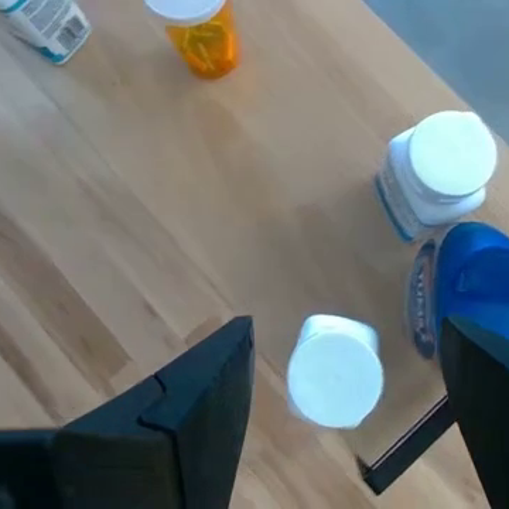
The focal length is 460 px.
Scanning the photo from the right edge inward, does the cap located at (334, 362) show up later than the white bottle located at (437, 170)?
Yes.

With sorted(objs, key=lambda o: o.x), would the white bottle located at (437, 170) appear after or before a detection at the image's centre column?
After.

Suppose the camera faces due south. Is the cap located at (334, 362) on the east or west side of the blue bottle located at (472, 282)?
East.

If this photo were rotated 90 degrees counterclockwise, would the blue bottle located at (472, 282) end up nearer the top or bottom?
Top.

If the photo is trimmed a little at a time from the top, which of the blue bottle located at (472, 282) or the white bottle located at (437, 170) gets cut off first?
The white bottle.

